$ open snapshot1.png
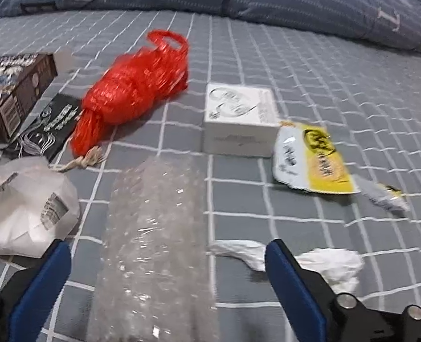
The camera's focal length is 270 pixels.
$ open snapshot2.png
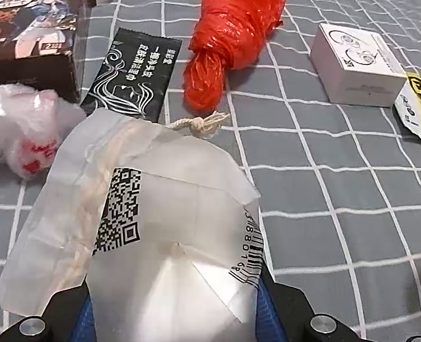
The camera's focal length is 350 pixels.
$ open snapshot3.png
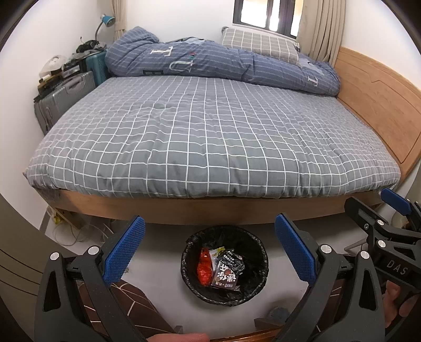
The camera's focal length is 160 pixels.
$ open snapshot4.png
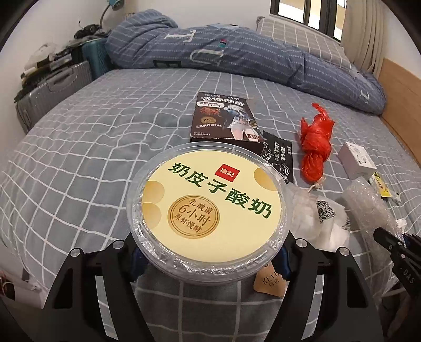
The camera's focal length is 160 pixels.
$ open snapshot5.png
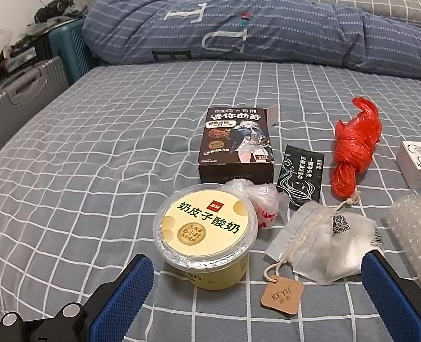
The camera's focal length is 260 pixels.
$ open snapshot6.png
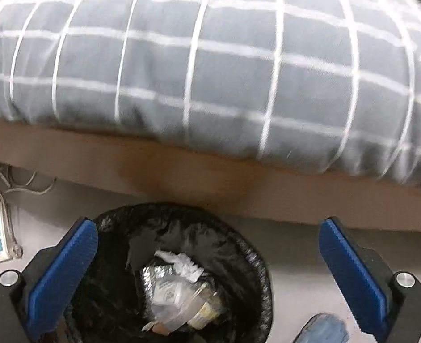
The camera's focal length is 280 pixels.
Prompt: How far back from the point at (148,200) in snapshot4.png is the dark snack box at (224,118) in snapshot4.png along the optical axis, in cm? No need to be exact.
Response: 14

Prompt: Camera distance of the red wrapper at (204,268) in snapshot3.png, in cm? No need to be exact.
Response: 56

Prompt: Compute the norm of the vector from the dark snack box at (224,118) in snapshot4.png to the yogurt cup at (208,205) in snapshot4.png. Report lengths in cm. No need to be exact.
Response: 16

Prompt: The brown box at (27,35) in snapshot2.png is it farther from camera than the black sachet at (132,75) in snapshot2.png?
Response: No

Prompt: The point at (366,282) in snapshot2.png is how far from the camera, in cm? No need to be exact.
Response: 18

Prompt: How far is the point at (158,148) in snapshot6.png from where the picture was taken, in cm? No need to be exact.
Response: 23

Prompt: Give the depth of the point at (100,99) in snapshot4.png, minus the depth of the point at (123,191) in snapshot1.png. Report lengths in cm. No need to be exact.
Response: 19

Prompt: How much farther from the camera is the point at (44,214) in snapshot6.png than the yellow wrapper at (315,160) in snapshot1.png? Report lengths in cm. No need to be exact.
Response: 35

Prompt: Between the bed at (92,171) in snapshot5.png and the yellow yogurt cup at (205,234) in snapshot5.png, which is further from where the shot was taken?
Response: bed

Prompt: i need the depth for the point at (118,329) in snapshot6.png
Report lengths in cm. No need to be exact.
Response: 38

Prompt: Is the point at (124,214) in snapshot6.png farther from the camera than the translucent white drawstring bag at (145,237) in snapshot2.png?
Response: Yes

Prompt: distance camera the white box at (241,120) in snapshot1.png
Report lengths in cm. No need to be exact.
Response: 24

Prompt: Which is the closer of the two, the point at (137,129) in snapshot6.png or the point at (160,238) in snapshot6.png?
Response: point at (137,129) in snapshot6.png

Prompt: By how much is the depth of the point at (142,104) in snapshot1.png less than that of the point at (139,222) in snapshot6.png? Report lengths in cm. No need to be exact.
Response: 12

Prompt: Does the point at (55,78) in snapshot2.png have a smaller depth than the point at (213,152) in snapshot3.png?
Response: Yes

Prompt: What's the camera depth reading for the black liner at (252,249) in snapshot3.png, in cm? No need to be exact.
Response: 52

